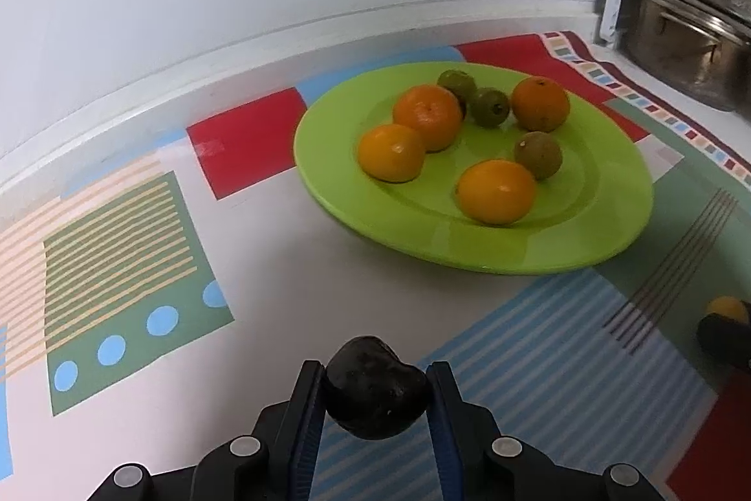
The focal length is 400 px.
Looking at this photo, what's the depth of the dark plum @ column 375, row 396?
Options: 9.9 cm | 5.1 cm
9.9 cm
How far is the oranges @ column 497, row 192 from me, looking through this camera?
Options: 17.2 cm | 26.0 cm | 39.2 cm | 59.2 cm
17.2 cm
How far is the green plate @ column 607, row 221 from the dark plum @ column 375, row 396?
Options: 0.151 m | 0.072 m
0.151 m
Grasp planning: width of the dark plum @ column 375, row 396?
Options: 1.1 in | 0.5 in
1.1 in
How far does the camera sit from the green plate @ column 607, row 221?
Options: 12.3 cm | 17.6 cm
17.6 cm
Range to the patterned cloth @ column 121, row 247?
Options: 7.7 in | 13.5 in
7.7 in
